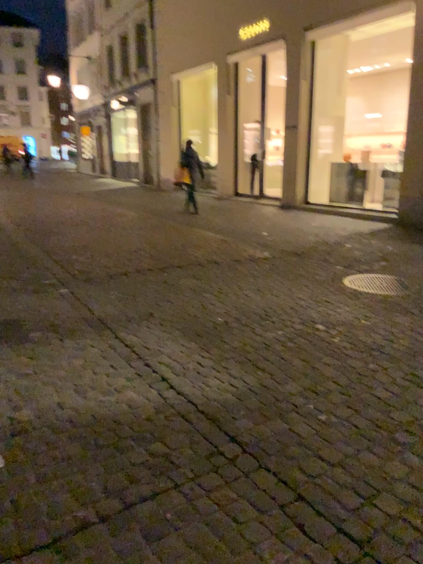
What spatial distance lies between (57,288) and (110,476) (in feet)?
9.21

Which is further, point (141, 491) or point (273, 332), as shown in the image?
point (273, 332)

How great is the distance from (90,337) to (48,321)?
50cm

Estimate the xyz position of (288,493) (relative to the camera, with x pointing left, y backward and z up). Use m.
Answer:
(-0.30, -1.80, -0.84)

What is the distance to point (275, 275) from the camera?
489 cm

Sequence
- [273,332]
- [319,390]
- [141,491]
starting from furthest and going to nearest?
[273,332] → [319,390] → [141,491]

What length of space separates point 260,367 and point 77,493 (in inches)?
53.2

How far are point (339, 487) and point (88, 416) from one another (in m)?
1.21

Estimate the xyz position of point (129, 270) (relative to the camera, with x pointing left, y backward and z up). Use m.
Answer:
(0.85, -4.97, 0.05)

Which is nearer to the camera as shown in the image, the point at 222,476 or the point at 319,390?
the point at 222,476

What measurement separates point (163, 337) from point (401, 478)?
6.06 feet

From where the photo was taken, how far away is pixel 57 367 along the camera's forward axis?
9.34 ft

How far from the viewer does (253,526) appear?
5.38 ft

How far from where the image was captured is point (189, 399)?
8.22 ft

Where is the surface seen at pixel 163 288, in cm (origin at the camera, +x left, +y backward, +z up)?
(45, -441, -12)

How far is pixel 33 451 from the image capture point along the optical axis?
203 centimetres

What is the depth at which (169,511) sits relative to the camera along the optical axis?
5.59 feet

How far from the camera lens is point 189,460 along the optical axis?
199cm

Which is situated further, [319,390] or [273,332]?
[273,332]

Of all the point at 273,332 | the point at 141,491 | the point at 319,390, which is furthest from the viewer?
the point at 273,332

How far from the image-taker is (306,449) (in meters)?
2.06

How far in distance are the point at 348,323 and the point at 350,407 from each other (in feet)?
4.01

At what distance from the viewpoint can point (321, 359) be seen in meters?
2.93
